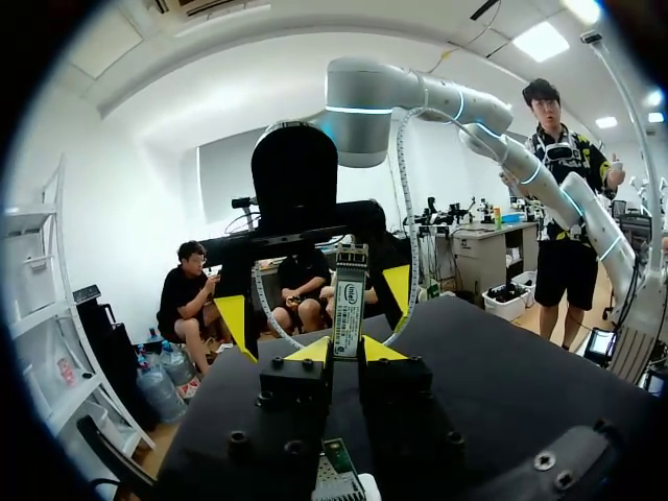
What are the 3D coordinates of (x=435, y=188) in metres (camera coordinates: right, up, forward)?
(1.283, 0.943, 2.812)

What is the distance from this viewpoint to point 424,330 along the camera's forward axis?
45.5cm

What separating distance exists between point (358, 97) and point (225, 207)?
2938 millimetres

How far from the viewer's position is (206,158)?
8.199 feet

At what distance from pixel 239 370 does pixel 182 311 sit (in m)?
1.367

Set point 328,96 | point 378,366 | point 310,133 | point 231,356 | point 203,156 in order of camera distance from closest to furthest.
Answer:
point 378,366 < point 310,133 < point 328,96 < point 231,356 < point 203,156

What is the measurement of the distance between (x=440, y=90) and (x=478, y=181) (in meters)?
3.392

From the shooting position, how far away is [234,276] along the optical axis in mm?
134

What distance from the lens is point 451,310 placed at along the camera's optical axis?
20.09 inches

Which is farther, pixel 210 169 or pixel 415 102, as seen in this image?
pixel 210 169

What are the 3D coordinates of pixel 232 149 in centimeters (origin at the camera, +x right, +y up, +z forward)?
(-157.3, 147.8, 253.2)

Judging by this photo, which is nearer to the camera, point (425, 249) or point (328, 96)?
point (328, 96)

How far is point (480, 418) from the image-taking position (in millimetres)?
187

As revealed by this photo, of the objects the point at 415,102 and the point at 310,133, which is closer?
the point at 310,133

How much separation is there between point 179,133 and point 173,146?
0.316 m

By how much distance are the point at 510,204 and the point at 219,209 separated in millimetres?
4679

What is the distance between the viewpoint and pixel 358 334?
0.316 ft

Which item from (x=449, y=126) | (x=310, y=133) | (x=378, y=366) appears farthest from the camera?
(x=449, y=126)

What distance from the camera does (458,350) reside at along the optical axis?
0.350m

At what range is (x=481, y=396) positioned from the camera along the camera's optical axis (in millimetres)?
224

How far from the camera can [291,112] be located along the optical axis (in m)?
2.397

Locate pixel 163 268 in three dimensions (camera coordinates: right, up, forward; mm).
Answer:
(-2180, -162, 1977)

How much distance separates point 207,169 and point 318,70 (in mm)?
2015
